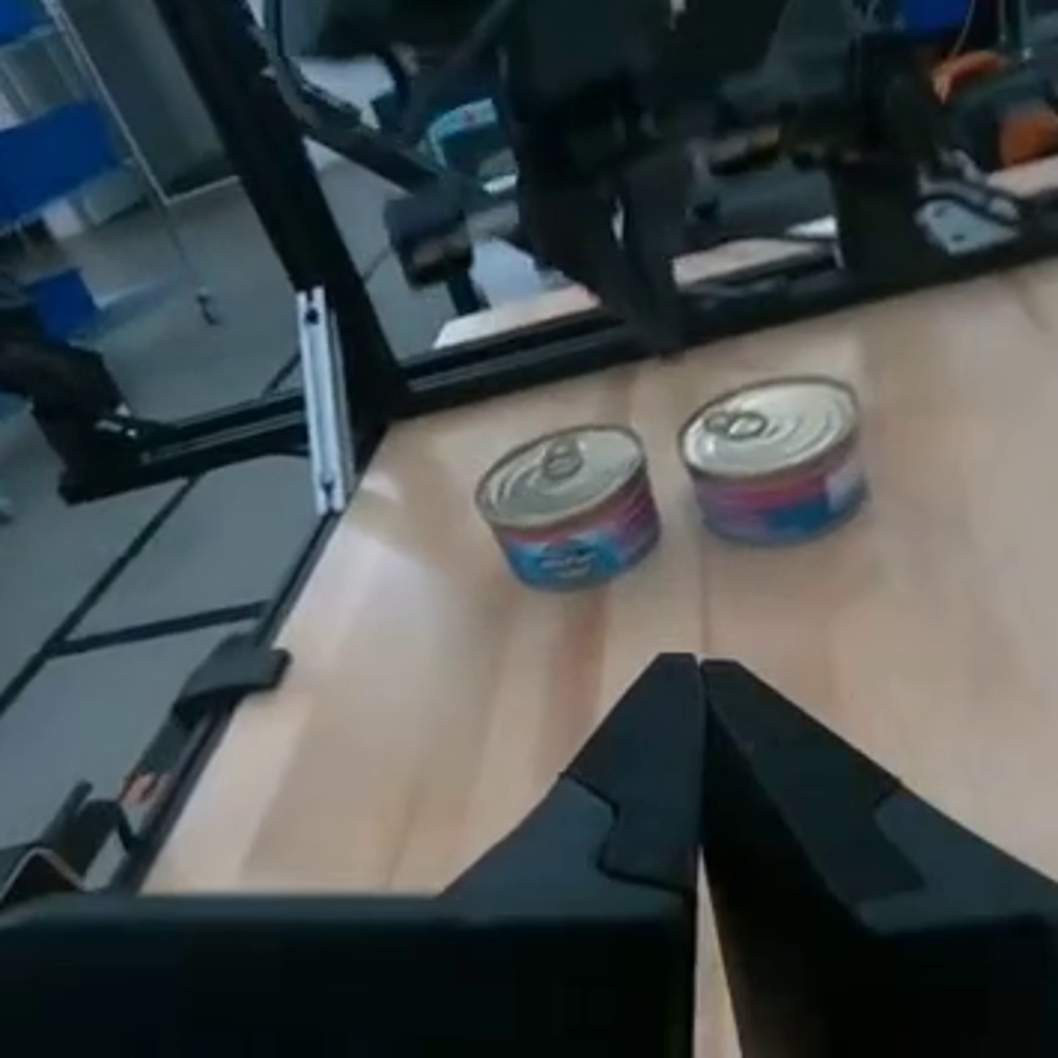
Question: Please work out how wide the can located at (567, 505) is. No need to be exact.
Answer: Side to side, the width of the can located at (567, 505) is about 8 centimeters.

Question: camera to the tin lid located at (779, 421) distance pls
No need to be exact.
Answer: The range from the camera to the tin lid located at (779, 421) is 45 centimeters.

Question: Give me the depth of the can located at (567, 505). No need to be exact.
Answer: In this image, the depth of the can located at (567, 505) is roughly 44 centimeters.

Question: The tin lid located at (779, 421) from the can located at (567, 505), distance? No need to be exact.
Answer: The 3D distance between the tin lid located at (779, 421) and the can located at (567, 505) comes to 11 centimeters.

